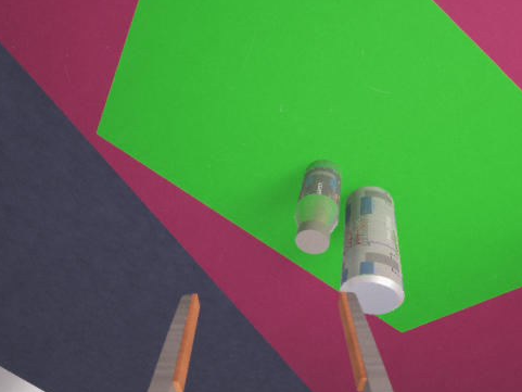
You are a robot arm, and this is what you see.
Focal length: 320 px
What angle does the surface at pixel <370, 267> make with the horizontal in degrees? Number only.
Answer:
90
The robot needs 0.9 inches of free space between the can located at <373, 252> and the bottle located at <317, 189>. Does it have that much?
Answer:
no
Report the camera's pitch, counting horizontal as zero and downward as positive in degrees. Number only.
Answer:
50
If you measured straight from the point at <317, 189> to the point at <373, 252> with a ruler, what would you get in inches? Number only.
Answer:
3.1
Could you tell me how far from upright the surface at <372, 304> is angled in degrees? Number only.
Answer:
90
